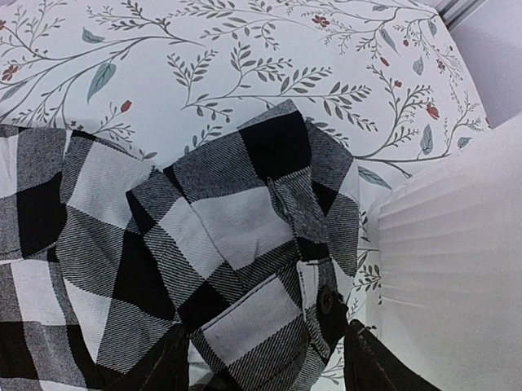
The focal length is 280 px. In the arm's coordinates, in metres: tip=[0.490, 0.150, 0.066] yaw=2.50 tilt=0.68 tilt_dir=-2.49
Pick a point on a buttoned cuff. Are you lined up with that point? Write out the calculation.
Buttoned cuff: at (261, 244)
Going straight down, the gripper lands at: (251, 318)
Error right in the image ≈ 0.007 m
Error up in the image ≈ 0.036 m
Image right, in the arm's axes = (cos(yaw), sin(yaw)) = (cos(2.50), sin(2.50)) = (-0.801, 0.598)
Image up, in the arm's axes = (-sin(yaw), cos(yaw)) = (-0.598, -0.801)
Move = error right · image right + error up · image up = 0.007 · (-0.801, 0.598) + 0.036 · (-0.598, -0.801) = (-0.027, -0.025) m
Goal = tip + move = (0.490, 0.150) + (-0.027, -0.025) = (0.463, 0.125) m
Length of the move = √((-0.027)² + (-0.025)²) = 0.037 m
Lined up (within 0.02 m)? 0.037 ≥ 0.02, so no
